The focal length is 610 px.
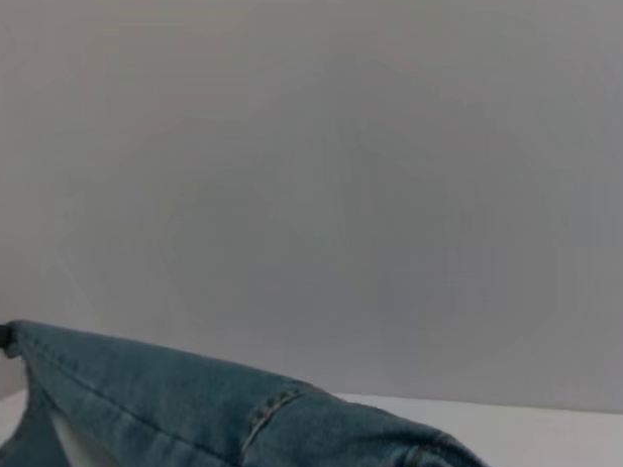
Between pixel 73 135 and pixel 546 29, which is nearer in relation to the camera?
pixel 546 29

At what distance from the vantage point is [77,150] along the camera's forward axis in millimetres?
680

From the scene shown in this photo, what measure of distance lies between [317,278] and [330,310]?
0.031 m

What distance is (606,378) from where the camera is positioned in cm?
43.2

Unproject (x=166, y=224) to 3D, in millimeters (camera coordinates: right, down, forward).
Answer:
(-152, -10, 643)

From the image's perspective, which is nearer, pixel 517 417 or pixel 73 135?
pixel 517 417

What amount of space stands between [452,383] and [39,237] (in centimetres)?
54.7

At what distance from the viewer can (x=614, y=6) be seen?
0.350m

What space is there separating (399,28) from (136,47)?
10.36 inches

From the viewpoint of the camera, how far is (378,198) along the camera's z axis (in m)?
0.478

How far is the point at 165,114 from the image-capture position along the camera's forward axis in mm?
580

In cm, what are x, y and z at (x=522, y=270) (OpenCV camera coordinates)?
(15.1, 2.7, 43.6)

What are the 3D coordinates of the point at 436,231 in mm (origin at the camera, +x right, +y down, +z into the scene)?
(95, -2, 461)

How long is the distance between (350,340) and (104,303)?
0.355m

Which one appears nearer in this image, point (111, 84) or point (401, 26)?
point (401, 26)

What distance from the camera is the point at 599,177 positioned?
1.276 ft

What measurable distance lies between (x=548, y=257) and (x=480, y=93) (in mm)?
123

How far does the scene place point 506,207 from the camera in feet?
1.397

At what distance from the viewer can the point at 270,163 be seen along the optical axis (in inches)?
20.75

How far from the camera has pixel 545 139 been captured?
39.6 cm

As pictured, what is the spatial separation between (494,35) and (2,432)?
693mm
